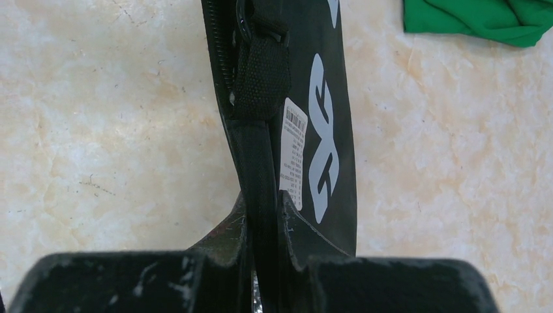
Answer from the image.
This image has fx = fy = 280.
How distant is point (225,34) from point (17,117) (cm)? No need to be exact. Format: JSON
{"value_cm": 25}
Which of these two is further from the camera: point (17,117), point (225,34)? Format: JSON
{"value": "point (17,117)"}
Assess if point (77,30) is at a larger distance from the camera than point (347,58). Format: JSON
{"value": false}
